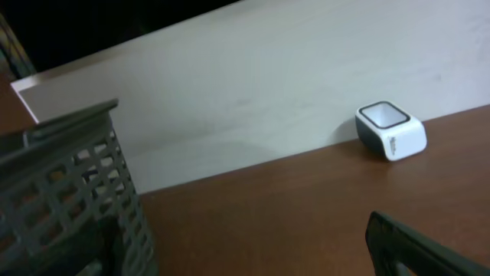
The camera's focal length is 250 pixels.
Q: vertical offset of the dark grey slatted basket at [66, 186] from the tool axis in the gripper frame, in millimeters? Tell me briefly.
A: It's 88 mm down in the gripper's frame.
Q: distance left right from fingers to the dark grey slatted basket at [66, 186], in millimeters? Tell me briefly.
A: 189 mm left, approximately.
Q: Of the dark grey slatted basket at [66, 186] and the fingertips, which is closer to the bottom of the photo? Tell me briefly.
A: The fingertips are nearer the bottom of the photo than the dark grey slatted basket at [66, 186].
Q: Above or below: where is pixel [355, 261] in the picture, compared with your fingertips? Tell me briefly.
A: In the picture, pixel [355, 261] is below the fingertips.
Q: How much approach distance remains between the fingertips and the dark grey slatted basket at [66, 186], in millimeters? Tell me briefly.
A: That'd be 140 mm.
